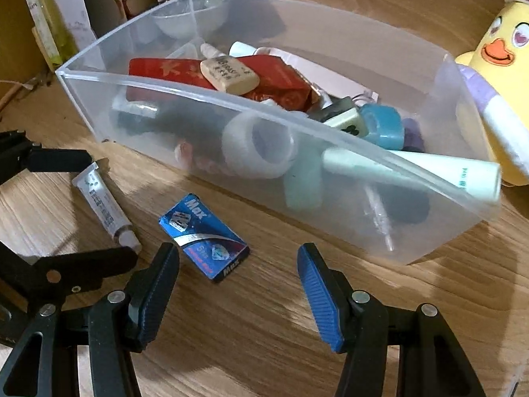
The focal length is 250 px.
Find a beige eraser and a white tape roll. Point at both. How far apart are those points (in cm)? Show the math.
Beige eraser: pixel (226, 72), depth ≈ 14.3 cm
White tape roll: pixel (260, 148), depth ≈ 10.1 cm
Gap in the image plane ≈ 5.8 cm
Depth gap = 14.3 − 10.1 = 4.2 cm
Straight-line distance = √(gap in the image plane² + depth gap²) = √(5.8² + 4.2²) = 7.2 cm
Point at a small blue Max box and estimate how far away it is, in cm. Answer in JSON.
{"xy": [197, 231], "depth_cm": 13.3}
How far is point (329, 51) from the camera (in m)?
0.19
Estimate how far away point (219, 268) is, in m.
0.12
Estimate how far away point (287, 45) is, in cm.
20.4
